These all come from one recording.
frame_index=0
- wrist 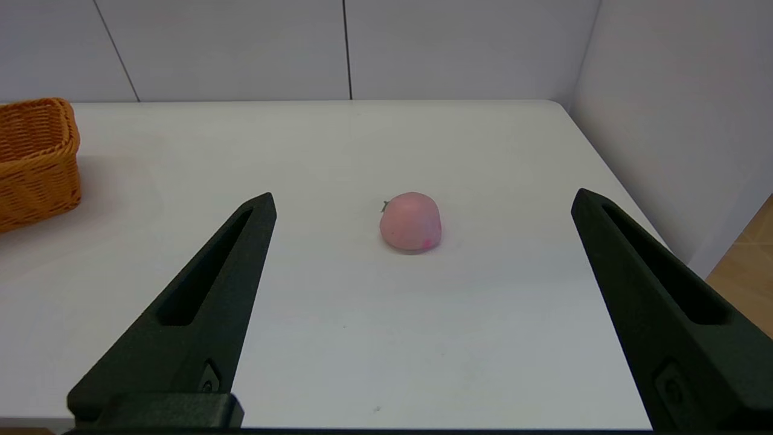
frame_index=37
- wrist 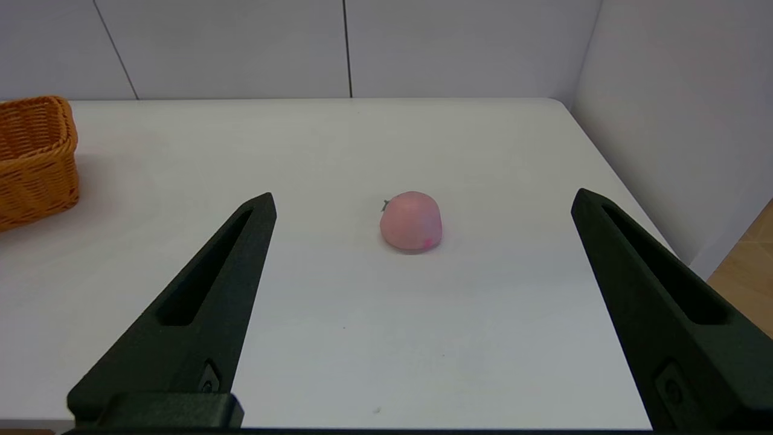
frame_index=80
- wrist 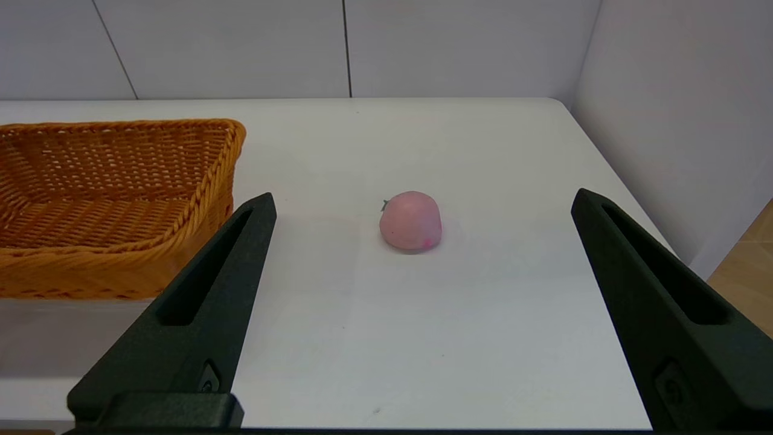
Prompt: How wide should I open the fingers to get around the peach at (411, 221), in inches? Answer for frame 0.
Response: 2.4 inches.

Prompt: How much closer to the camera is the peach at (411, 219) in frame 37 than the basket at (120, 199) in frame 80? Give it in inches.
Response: 3.6 inches.

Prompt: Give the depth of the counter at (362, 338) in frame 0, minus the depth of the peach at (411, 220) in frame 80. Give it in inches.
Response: -2.1 inches.

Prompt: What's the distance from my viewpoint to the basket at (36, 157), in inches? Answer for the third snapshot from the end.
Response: 16.5 inches.

